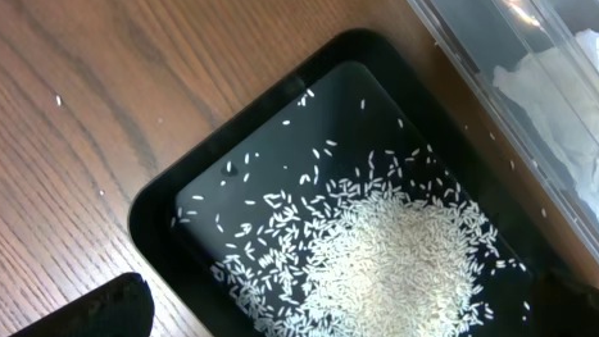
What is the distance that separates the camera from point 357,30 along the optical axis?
0.256 meters

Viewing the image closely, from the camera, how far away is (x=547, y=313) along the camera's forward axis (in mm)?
87

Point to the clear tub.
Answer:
[476, 4]

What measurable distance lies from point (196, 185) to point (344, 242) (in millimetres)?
104

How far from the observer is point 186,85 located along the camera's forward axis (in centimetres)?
27.9

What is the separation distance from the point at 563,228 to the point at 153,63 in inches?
12.25

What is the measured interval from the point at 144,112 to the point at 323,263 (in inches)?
6.05

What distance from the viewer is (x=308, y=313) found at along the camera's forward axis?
281mm

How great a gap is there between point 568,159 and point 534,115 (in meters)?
0.038

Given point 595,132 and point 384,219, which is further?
point 384,219

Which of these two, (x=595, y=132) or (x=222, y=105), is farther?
(x=222, y=105)

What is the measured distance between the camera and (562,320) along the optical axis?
0.081 m

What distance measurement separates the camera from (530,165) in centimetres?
28.7

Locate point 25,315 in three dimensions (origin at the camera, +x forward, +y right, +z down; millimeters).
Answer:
(278, -169, 91)

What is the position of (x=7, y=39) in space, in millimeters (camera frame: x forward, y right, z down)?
(274, -183, -82)

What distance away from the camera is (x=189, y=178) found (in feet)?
0.903

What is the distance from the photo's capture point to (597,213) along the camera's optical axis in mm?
276
